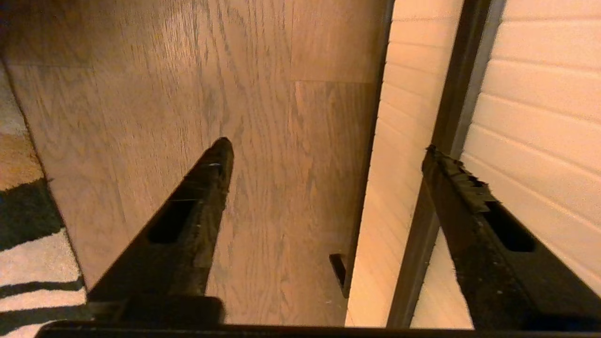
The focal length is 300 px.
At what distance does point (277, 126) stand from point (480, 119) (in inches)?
11.91

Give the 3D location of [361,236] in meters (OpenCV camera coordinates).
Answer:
(0.088, 0.095, 0.435)

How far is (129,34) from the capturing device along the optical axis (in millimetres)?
375

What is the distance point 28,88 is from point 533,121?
521mm

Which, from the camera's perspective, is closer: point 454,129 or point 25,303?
point 454,129

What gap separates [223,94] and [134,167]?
171 mm

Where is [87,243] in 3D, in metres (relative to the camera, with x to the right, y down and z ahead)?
(-0.339, 0.117, 0.479)

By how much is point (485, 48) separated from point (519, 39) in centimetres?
2.0

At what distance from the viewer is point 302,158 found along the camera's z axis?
1.624 ft

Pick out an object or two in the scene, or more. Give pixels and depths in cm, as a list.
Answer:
- closed cabinet drawer (540, 117): 16.7 cm

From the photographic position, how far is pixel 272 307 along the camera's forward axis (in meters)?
0.623

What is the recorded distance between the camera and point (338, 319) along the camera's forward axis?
0.679 meters

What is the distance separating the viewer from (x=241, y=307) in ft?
1.986

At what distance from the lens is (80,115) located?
40.0 cm

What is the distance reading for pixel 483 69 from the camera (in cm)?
20.3

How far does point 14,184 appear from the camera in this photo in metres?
0.418

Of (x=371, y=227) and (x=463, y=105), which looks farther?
(x=371, y=227)

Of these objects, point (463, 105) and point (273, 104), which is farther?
point (273, 104)
